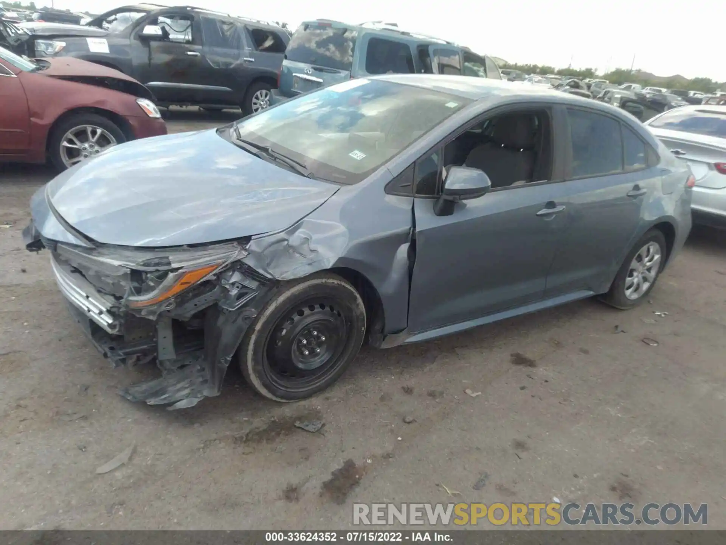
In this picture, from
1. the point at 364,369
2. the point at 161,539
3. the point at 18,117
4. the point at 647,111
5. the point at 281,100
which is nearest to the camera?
the point at 161,539

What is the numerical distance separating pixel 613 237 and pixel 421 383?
78.0 inches

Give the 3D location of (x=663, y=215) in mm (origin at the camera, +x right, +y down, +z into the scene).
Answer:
(2446, -460, 4617)

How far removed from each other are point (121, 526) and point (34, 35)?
9205 mm

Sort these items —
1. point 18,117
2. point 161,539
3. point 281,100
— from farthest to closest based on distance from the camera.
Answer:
point 281,100 > point 18,117 > point 161,539

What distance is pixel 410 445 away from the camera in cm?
292

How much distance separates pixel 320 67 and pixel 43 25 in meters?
5.47

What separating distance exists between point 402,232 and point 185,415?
1482 millimetres

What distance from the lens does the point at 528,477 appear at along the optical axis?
282cm

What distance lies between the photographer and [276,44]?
11.4 metres

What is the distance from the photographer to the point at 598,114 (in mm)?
4137

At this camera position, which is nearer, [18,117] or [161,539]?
[161,539]

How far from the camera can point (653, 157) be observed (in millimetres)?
4566

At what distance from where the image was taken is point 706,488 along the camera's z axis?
291 centimetres

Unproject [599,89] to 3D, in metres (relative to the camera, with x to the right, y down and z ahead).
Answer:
(12.83, -9.90, 30.77)

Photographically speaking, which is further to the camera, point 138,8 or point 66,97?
point 138,8

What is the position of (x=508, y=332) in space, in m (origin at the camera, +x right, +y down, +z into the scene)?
(1.09, 0.45, 4.25)

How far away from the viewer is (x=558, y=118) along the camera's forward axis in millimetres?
3824

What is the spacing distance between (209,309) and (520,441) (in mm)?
1787

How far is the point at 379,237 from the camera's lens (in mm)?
2996

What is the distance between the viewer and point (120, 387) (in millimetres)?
3023

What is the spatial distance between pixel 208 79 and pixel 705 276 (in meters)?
8.47

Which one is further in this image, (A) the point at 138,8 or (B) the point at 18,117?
(A) the point at 138,8
